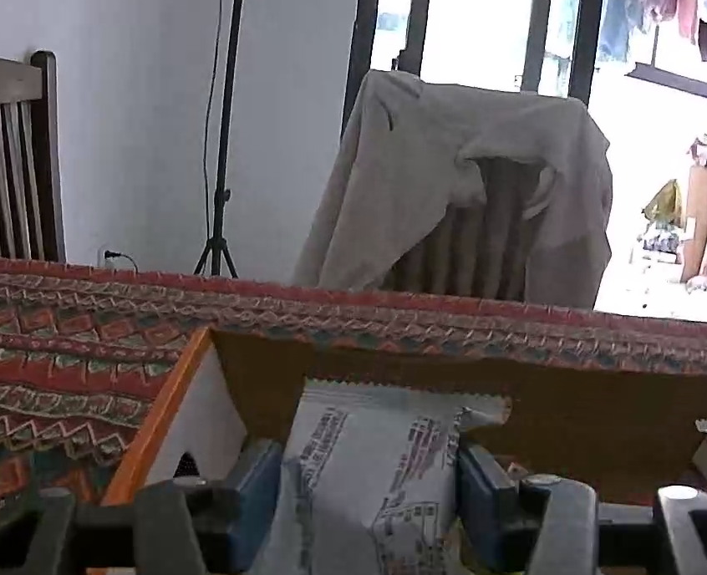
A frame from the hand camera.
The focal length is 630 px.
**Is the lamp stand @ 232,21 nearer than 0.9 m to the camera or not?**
no

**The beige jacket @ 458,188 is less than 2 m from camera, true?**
yes

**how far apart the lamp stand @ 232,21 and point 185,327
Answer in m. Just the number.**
1.27

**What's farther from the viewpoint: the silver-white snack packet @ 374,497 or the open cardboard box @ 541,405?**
open cardboard box

